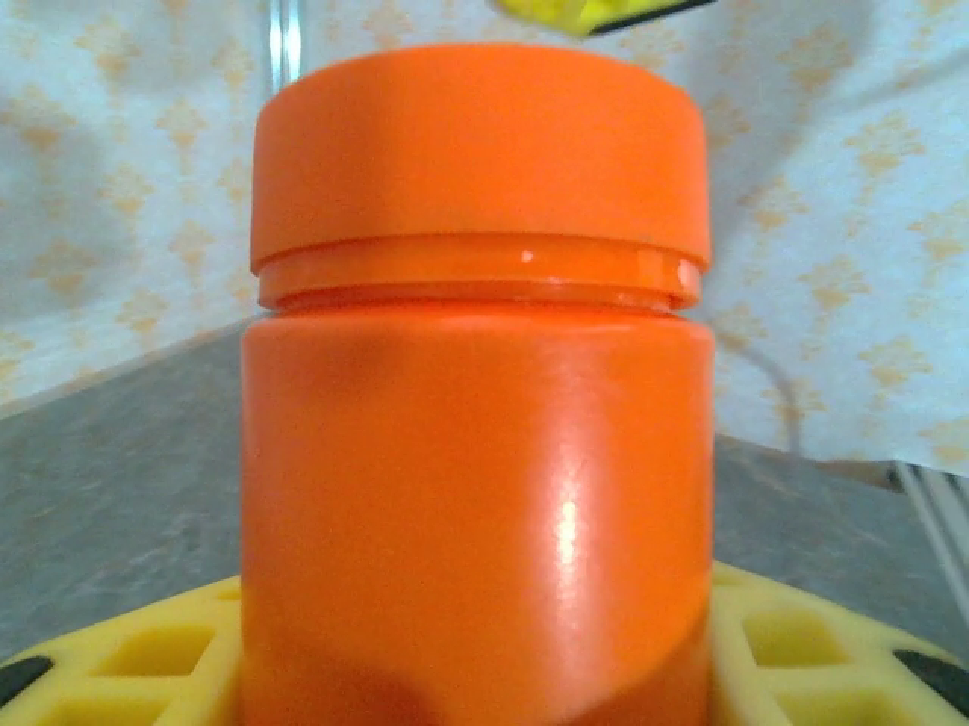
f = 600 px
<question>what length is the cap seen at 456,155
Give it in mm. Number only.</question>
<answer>48</answer>
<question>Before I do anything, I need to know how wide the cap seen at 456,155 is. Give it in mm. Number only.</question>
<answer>20</answer>
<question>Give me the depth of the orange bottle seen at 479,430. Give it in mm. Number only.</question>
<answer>50</answer>
